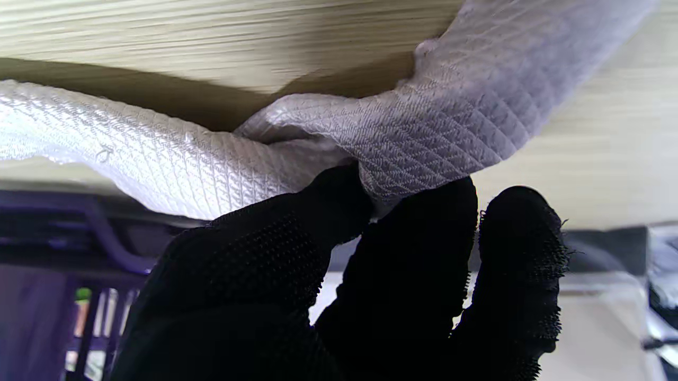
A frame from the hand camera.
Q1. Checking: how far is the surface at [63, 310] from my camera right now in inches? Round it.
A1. 8 inches

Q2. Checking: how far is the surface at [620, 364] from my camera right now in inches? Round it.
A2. 23 inches

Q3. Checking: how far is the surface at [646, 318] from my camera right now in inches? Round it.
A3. 24 inches

